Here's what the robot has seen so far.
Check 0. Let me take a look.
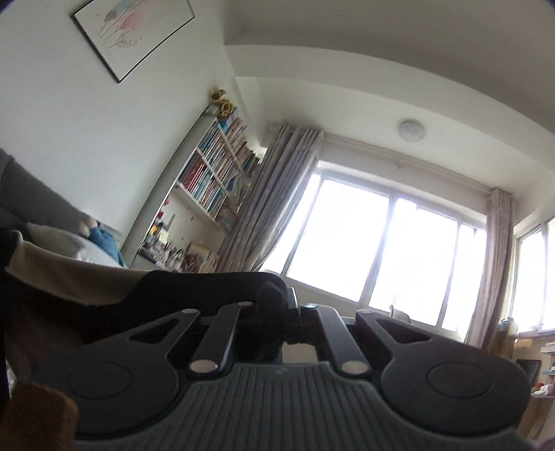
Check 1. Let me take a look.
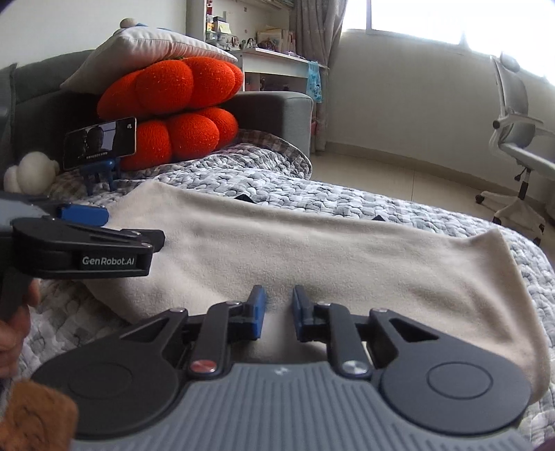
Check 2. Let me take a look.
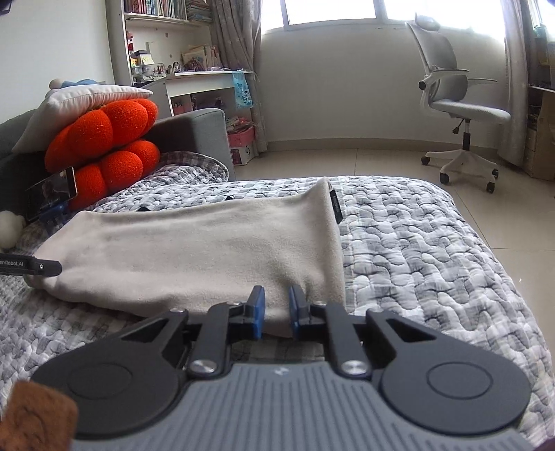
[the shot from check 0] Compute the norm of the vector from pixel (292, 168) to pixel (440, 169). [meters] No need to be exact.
I get 1.5m.
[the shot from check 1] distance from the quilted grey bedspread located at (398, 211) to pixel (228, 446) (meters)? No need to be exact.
About 0.3m apart.
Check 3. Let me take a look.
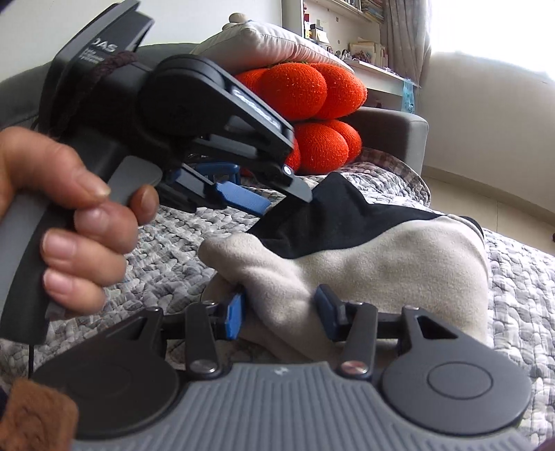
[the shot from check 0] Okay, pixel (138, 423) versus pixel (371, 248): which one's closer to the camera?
Looks like pixel (138, 423).
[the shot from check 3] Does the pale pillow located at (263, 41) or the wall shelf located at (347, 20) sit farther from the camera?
I'd go with the wall shelf.
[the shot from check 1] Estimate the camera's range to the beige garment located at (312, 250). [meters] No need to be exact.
Roughly 0.2m.
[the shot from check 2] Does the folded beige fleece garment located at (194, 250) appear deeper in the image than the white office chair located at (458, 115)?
No
